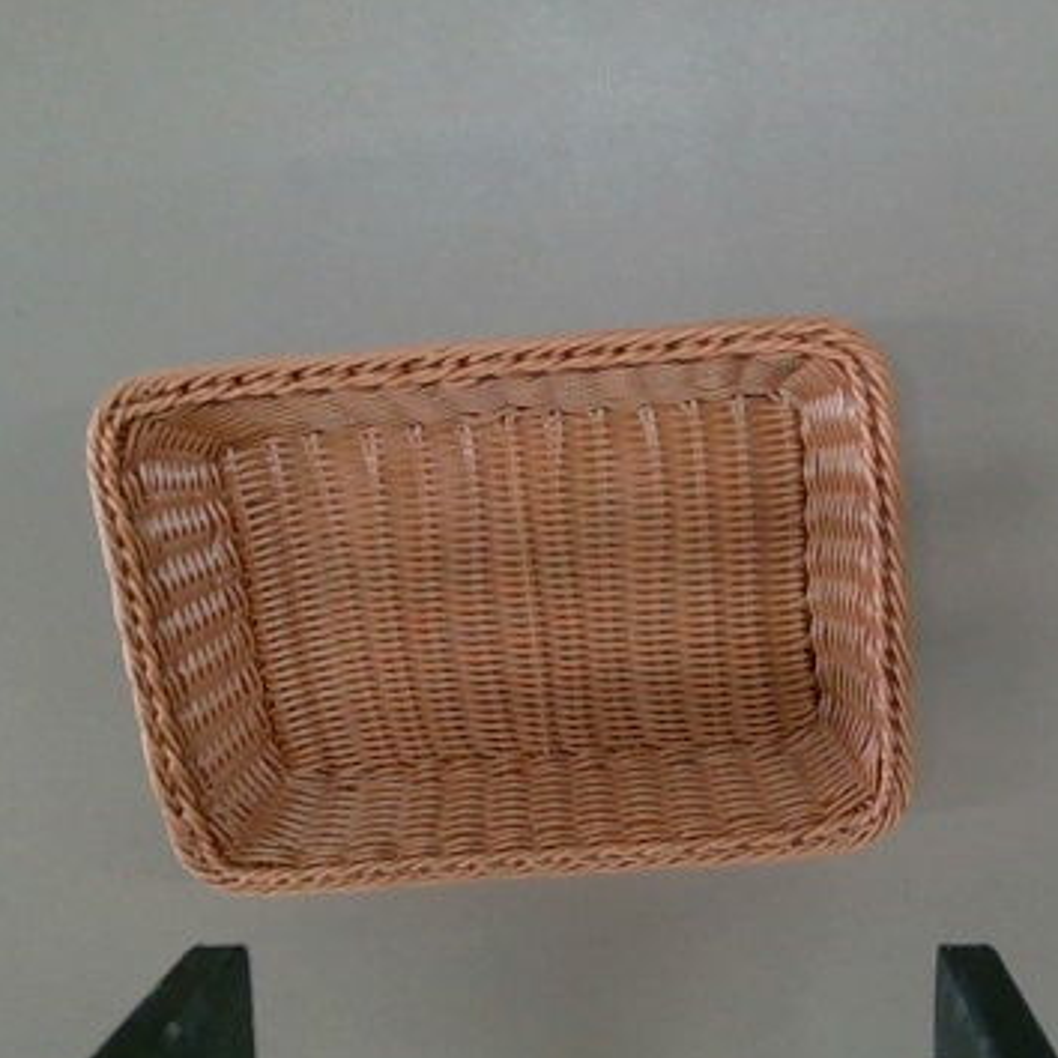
Query: What's the brown basket's width? No need to be exact.
Result: Roughly 24 cm
Query: If you measured the brown basket with a tape, what would you get along its longest side? No need to be exact.
Result: Roughly 34 cm
Query: Find the distance between the brown basket and the camera. No need to be exact.
Result: Roughly 56 cm
